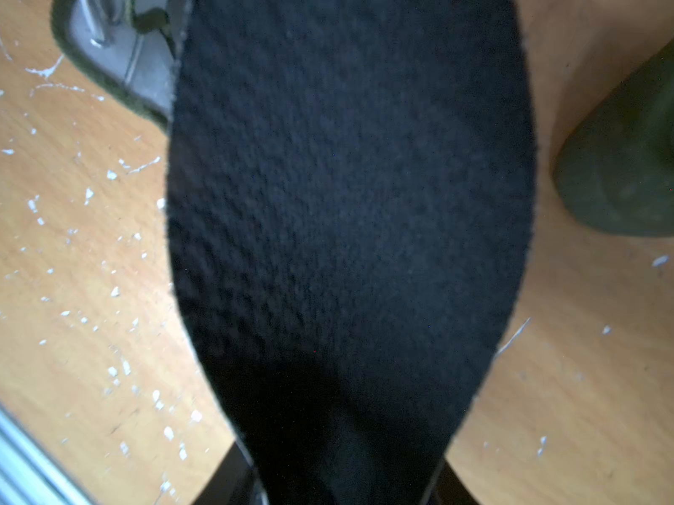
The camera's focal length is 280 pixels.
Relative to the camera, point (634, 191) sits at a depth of 13.3 cm.
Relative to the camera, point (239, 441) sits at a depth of 5.8 cm.
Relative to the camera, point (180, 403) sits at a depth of 21.7 cm.
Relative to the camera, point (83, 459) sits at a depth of 23.4 cm.
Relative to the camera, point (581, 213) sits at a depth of 16.3 cm.
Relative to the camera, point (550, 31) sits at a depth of 16.8 cm.
